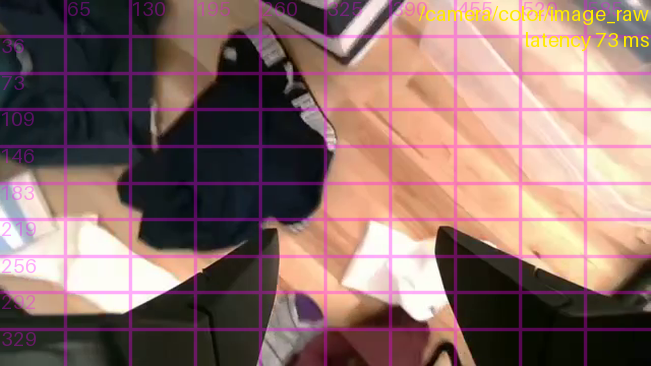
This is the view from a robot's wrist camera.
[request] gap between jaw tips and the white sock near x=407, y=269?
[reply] 0.282 meters
